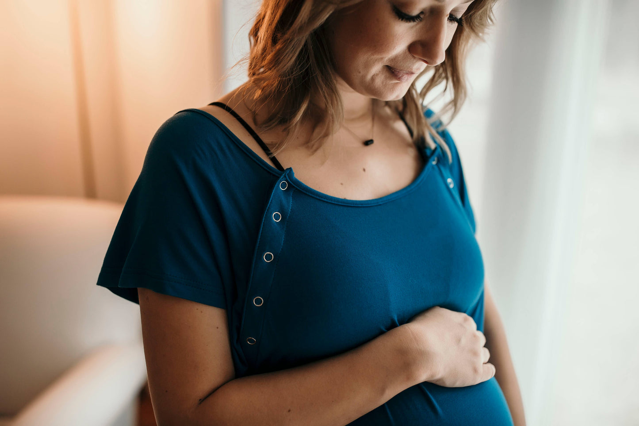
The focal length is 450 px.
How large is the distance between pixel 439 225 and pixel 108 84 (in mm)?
1458

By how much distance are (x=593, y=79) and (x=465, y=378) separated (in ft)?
3.00

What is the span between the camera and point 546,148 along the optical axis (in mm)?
1287

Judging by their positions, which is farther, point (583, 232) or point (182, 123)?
point (583, 232)

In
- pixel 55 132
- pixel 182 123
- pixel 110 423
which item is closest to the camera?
pixel 182 123

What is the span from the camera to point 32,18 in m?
1.50

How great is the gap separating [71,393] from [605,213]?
4.85ft

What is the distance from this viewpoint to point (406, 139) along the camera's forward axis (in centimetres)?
98

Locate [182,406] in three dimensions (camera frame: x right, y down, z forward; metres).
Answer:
(-0.20, 0.28, 0.64)

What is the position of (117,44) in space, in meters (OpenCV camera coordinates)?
(-0.75, -0.63, 1.66)

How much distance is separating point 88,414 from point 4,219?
0.64 m

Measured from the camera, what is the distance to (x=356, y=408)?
0.68 meters

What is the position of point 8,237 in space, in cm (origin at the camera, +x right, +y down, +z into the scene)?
(-89, 7, 128)

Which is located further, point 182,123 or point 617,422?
point 617,422

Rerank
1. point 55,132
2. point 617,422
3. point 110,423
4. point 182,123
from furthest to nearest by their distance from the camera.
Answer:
point 55,132, point 617,422, point 110,423, point 182,123

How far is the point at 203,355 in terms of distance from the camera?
0.64 metres

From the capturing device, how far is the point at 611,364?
4.37 feet

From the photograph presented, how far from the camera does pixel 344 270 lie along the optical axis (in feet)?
2.28

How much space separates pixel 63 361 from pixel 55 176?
2.44ft

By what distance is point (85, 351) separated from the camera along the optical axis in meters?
1.29

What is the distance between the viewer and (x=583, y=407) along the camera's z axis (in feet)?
4.58

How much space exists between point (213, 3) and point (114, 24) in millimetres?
454
